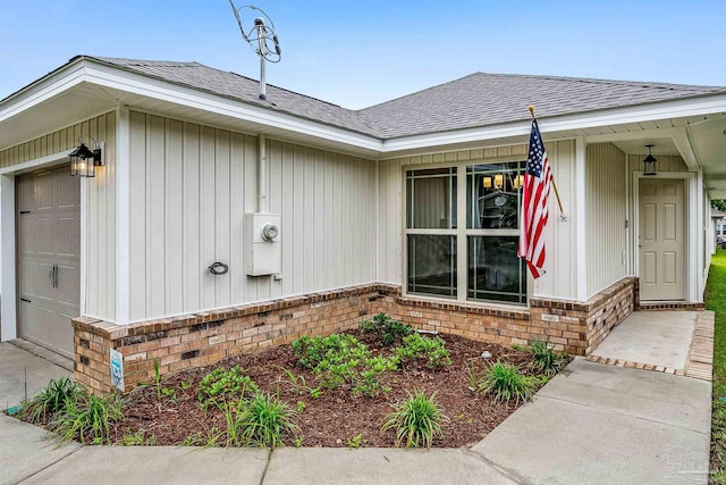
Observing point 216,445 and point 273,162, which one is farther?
point 273,162

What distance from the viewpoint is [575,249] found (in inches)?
187

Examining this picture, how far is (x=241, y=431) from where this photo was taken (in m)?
2.85

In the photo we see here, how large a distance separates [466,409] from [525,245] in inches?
73.9

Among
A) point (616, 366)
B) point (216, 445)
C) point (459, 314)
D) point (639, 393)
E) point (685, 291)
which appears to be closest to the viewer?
point (216, 445)

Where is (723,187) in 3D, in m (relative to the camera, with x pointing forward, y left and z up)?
(11.99, -10.21, 1.54)

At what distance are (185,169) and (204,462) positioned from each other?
2.59 meters

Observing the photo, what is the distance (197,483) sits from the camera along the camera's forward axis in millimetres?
2320

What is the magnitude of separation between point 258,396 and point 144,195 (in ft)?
6.63

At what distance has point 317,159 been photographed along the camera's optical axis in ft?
17.7

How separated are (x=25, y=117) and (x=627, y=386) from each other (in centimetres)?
607

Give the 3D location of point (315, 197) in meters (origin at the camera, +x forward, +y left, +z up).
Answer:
(5.38, 0.60, 0.58)

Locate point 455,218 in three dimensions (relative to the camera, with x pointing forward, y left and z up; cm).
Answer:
(562, -123, 32)

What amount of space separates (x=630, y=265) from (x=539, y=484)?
19.3ft

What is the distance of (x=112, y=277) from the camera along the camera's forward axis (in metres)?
3.66

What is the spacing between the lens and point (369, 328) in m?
5.63

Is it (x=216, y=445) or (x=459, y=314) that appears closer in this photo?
(x=216, y=445)

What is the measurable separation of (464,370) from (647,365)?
1.90 metres

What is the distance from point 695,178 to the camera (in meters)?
7.05

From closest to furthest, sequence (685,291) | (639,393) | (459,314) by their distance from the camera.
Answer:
(639,393) < (459,314) < (685,291)

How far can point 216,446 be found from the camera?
272cm

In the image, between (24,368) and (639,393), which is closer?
(639,393)

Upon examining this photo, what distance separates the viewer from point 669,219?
7277 mm
